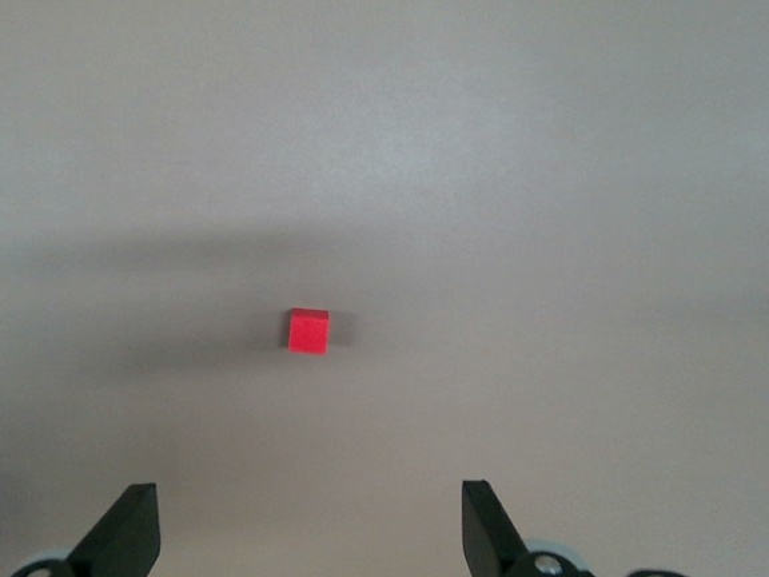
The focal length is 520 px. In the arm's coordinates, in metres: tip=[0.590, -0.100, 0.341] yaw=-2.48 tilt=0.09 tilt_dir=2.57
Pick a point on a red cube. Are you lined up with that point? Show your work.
Red cube: pixel (310, 325)
Where the gripper would land: (319, 290)
Error right in the picture ≈ -0.009 m
Error up in the picture ≈ -0.027 m
Picture right, in the arm's axes = (cos(yaw), sin(yaw)) = (cos(-2.48), sin(-2.48)) = (-0.789, -0.614)
Picture up, in the arm's axes = (-sin(yaw), cos(yaw)) = (0.614, -0.789)
Move = error right · picture right + error up · picture up = -0.009 · (-0.789, -0.614) + (-0.027) · (0.614, -0.789) = (-0.009, 0.027) m
Goal = tip + move = (0.590, -0.100) + (-0.009, 0.027) = (0.581, -0.073) m
Distance to move = √((-0.009)² + 0.027²) = 0.028 m
Lined up (within 0.02 m)? 0.028 ≥ 0.02, so no
